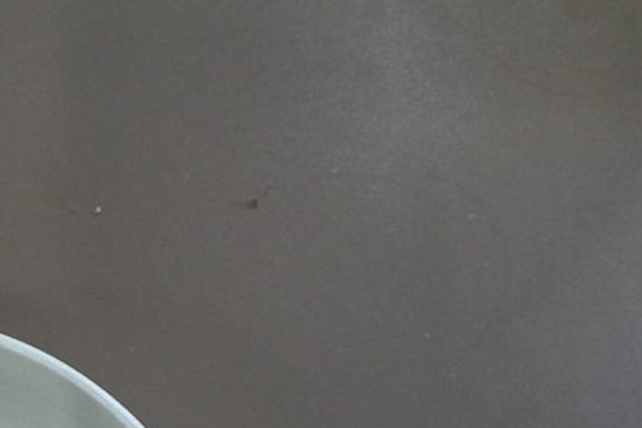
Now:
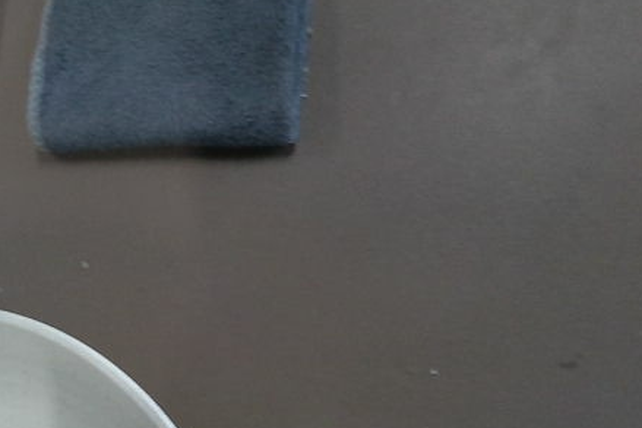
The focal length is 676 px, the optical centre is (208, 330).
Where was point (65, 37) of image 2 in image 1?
out of view
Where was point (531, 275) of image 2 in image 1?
[215, 102]
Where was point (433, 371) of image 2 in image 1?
[94, 213]
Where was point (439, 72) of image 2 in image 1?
out of view
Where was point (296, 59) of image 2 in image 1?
out of view
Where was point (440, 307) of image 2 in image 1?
[110, 136]
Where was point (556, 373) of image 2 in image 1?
[231, 217]
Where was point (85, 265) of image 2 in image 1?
out of view
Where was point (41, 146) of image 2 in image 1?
out of view
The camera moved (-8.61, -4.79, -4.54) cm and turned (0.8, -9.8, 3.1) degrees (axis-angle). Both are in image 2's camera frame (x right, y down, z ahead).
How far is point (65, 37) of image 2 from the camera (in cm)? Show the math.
Same point in image 1: out of view, so can't triangulate
Estimated depth ~ 31.3 cm
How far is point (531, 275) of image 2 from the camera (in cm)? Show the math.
Same point in image 1: (215, 102)
Lens distortion: small
With the camera's turn undone = (215, 102) rotated by (-0.8, 9.8, -3.1) degrees = (319, 106)
Disparity in x = 319 - 531 = -212 px
Pixels from centre = 319 - 208 = 111 px
Depth = (focal length * move right - pixels from centre * move ahead) / disparity = (676 * (-8.61) - 111 * (-4.54)) / (-212) = (-5820.36 - (-503.94)) / (-212) = -5316.42 / (-212) = 25.1 cm
